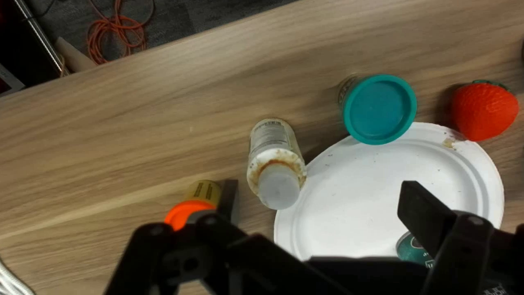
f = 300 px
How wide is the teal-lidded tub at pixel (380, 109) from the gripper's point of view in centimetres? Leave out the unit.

5.1

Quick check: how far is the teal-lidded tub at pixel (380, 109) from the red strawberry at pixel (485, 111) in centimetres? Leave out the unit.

8.5

